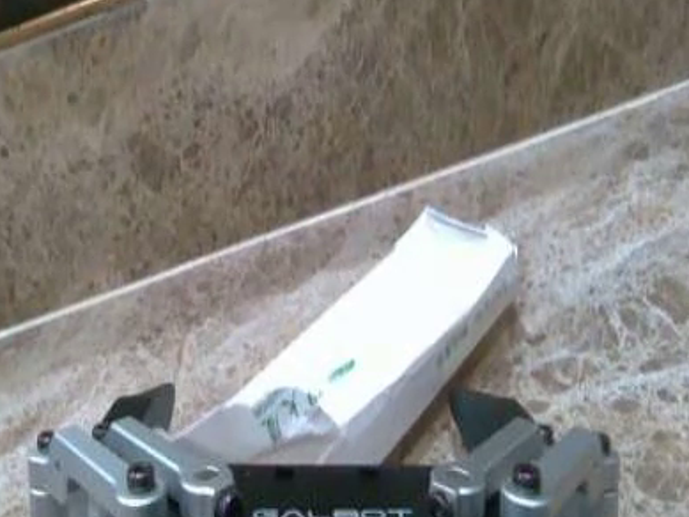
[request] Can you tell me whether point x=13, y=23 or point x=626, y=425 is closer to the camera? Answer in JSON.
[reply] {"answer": "point x=626, y=425"}
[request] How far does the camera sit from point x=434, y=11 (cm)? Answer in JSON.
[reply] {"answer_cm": 32.4}
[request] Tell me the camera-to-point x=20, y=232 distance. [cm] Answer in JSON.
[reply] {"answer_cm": 32.2}
